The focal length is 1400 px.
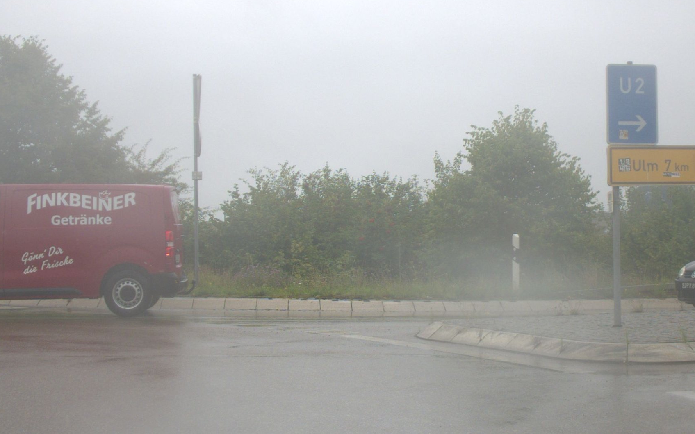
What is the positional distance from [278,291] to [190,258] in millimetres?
3451

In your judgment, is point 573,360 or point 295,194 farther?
point 295,194

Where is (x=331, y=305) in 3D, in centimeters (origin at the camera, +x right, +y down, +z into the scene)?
(-26, 142, 2253)

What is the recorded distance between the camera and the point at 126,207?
795 inches

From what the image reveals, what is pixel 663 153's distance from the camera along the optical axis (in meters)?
15.8

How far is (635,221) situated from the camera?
131ft

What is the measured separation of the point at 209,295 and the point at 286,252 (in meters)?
10.4

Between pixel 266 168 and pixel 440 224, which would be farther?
pixel 266 168

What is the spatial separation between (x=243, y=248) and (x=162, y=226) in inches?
437

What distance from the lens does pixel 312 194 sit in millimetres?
38824

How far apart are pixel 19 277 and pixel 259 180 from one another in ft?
60.3

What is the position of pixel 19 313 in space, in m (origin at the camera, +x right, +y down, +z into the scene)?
(-4.63, 1.35, 19.90)

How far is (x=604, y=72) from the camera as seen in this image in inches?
623

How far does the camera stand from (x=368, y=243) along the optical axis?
3507 cm

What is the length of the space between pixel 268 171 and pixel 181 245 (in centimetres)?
1820

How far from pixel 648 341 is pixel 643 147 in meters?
2.60

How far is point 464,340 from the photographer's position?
52.0ft

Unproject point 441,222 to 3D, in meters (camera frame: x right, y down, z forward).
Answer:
(2.16, 0.13, 32.08)

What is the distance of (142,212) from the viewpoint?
2010 cm

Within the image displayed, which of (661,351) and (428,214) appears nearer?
(661,351)

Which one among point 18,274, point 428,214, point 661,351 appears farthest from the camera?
point 428,214

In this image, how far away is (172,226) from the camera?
2006cm

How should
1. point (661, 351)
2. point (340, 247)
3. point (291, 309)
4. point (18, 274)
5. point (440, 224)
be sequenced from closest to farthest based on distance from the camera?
point (661, 351) < point (18, 274) < point (291, 309) < point (440, 224) < point (340, 247)
